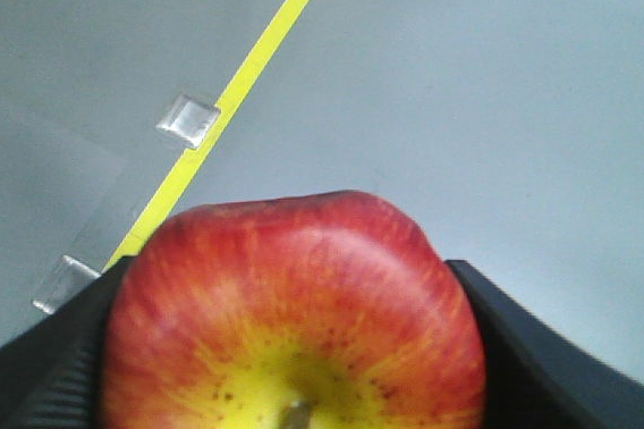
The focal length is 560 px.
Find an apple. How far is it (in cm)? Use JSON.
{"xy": [299, 322], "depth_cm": 9.8}
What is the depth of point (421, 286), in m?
0.100
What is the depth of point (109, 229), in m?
1.193
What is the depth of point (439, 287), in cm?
10.2
